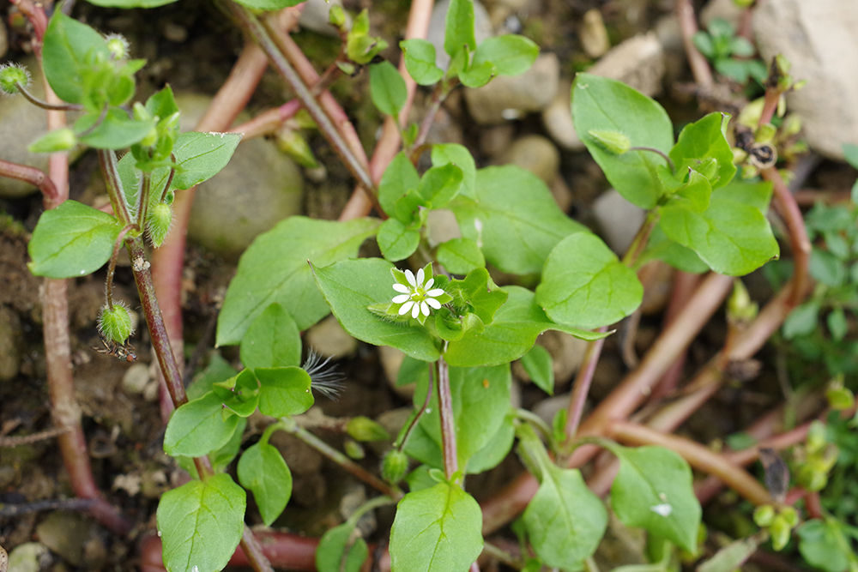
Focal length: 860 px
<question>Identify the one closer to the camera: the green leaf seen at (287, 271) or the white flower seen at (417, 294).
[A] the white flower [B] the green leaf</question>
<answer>[A]</answer>
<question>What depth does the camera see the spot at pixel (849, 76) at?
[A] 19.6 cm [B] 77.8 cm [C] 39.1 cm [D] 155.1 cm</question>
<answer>[A]</answer>
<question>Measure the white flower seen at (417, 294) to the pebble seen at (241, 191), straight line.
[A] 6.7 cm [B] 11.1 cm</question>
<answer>[A]</answer>
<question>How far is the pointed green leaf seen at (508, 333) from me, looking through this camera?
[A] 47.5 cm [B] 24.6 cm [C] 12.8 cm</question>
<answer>[C]</answer>
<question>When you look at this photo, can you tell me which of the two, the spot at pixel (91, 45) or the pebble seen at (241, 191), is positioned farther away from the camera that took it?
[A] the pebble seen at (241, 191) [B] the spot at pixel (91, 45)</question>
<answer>[A]</answer>
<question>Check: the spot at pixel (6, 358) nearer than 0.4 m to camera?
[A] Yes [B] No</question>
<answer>[A]</answer>
